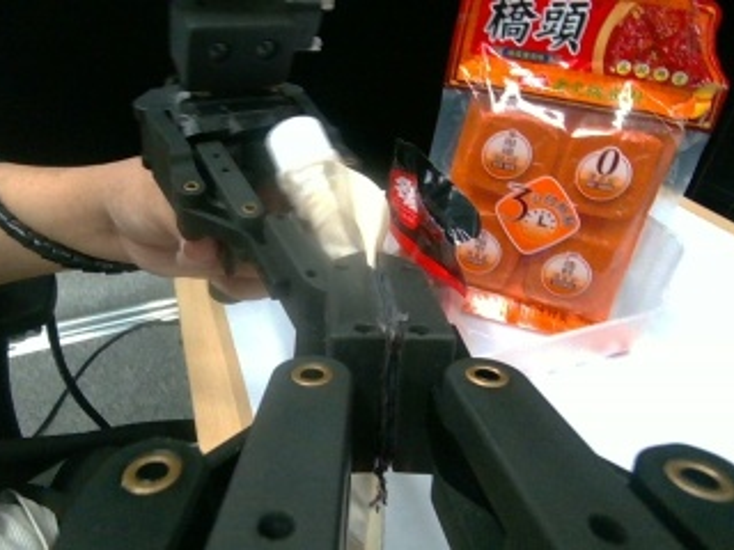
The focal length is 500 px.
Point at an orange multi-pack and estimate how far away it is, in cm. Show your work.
Location: (586, 92)
Edge pixels: (441, 107), (683, 187)
Apparent size = sqrt((683 - 441)^2 + (187 - 107)^2) = 255 px
Real size: about 18.0 cm
Depth = focal length * real size / apparent size = 500 * 18.0 / 255 = 35.3 cm
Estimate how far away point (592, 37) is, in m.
0.341
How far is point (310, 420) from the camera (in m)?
0.063
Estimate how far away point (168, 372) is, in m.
1.272
